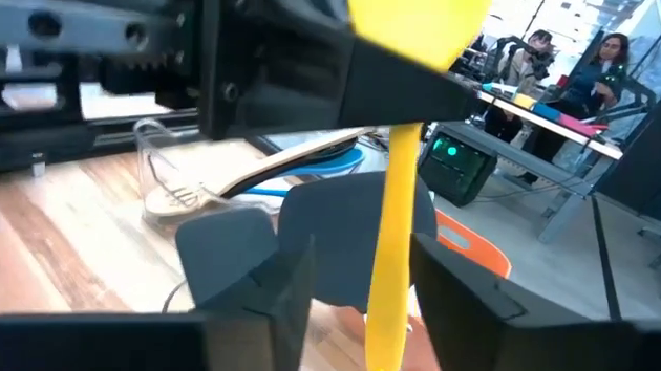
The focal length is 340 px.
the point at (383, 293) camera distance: 12.1 cm.
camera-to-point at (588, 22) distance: 318.5 cm.
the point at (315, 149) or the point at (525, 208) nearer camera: The point at (315, 149).
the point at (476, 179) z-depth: 270.3 cm.
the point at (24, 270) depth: 29.1 cm.
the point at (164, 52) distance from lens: 9.8 cm.
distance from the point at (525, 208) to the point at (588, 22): 182.6 cm.
